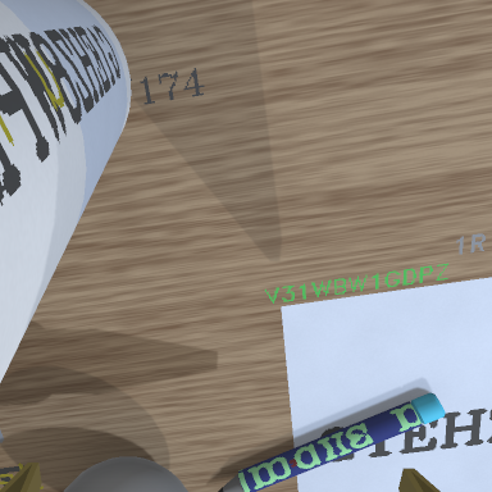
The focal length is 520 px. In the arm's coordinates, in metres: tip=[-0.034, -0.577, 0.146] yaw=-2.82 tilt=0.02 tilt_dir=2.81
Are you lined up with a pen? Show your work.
Pen: pixel (337, 445)
Spot straight below the gripper: (209, 357)
Error right in the image ≈ 0.050 m
Error up in the image ≈ -0.034 m
Image right, in the arm's axes = (cos(yaw), sin(yaw)) = (cos(-2.82), sin(-2.82)) = (-0.949, -0.316)
Image up, in the arm's axes = (-sin(yaw), cos(yaw)) = (0.316, -0.949)
Move = error right * image right + error up * image up = 0.050 * (-0.949, -0.316) + (-0.034) * (0.316, -0.949) = (-0.058, 0.016) m
Goal = tip + move = (-0.034, -0.577) + (-0.058, 0.016) = (-0.092, -0.561) m
Length of the move = sqrt((-0.058)^2 + 0.016^2) = 0.060 m
Lined up (within 0.02 m)? 0.060 >= 0.02, so no
